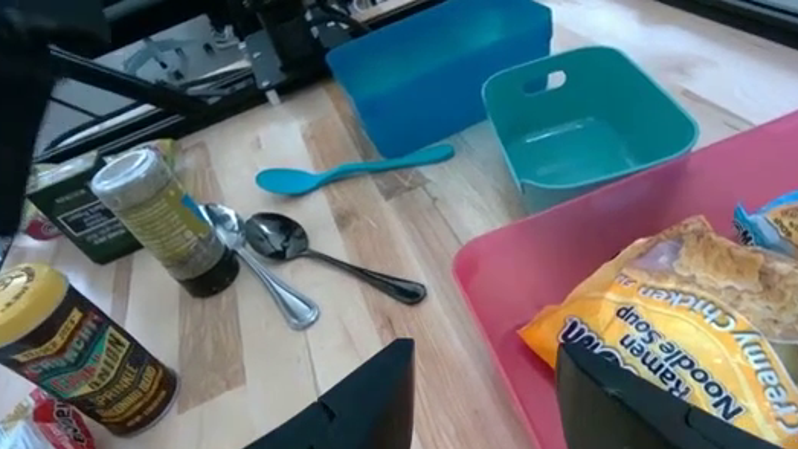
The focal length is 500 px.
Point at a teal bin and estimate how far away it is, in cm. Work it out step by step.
Location: (586, 130)
Edge pixels: (501, 148), (657, 87)
Size in the image = sqrt((657 - 501)^2 + (148 - 87)^2) = 168 px
Actual size ≈ 12.4 cm
Distance from the camera = focal length * actual size / size in the image = 500 * 12.4 / 168 = 36.9 cm
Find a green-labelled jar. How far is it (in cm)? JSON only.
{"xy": [159, 214], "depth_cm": 32.7}
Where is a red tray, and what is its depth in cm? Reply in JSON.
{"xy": [565, 243], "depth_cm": 26.5}
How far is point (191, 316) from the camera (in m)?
0.367
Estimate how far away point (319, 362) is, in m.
0.309
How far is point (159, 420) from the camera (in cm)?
30.8
